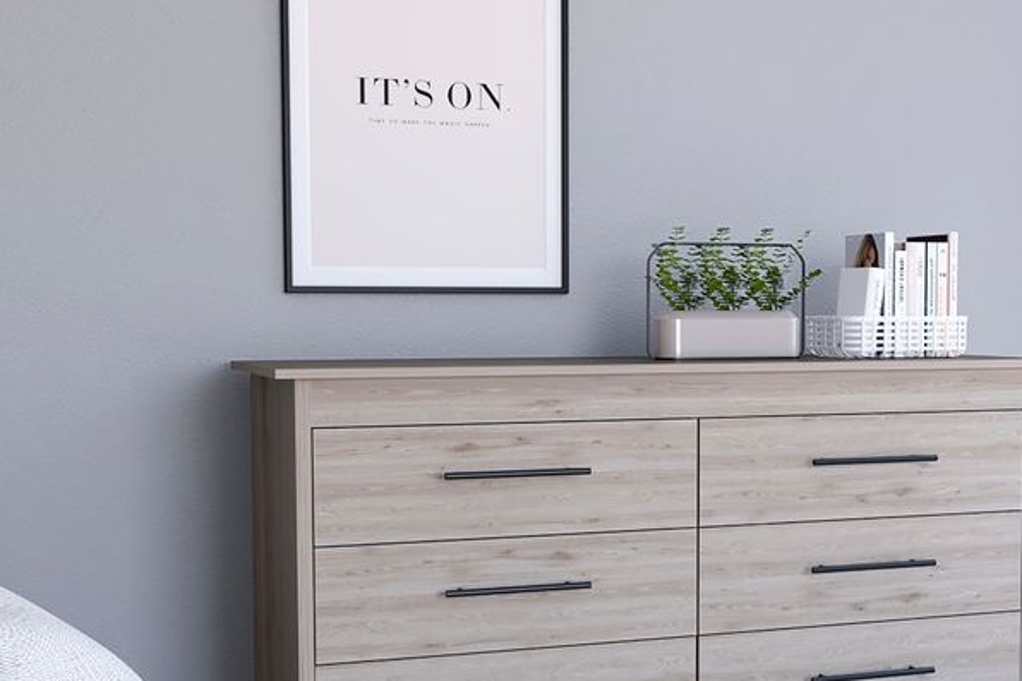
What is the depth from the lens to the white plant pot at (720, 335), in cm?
303.1
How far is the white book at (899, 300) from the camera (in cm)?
321.1
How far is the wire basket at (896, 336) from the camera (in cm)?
320.1
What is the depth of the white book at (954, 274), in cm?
325.0
